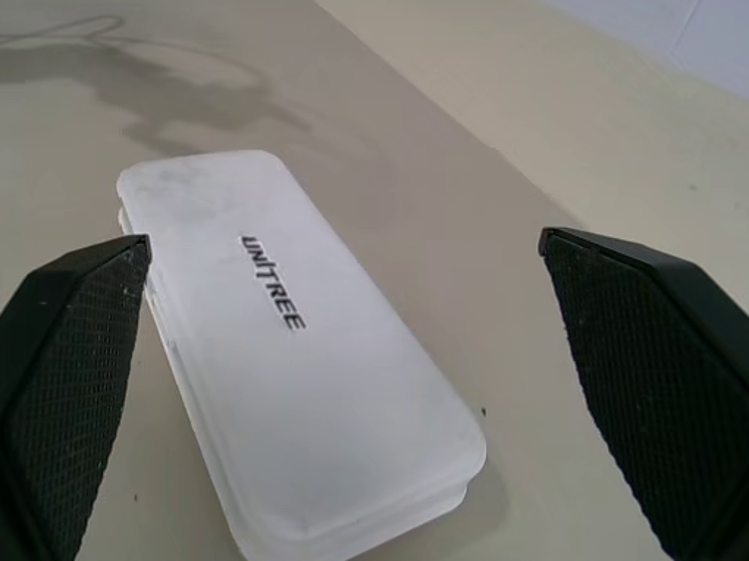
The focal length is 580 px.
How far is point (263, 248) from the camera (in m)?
0.244
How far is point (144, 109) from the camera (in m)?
0.405
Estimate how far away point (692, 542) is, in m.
0.065
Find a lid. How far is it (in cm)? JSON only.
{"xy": [335, 436], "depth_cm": 17.7}
